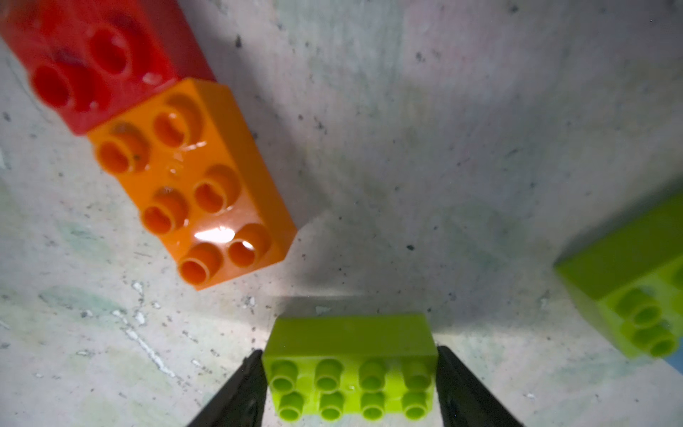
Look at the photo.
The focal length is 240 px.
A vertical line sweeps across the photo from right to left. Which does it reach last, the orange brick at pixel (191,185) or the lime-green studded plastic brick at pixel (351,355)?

the orange brick

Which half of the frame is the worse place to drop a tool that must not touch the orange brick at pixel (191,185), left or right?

left

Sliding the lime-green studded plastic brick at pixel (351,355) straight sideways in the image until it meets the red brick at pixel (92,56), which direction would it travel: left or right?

left

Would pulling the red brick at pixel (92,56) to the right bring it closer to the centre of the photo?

yes

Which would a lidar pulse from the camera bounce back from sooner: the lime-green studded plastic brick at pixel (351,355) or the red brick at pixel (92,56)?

the red brick

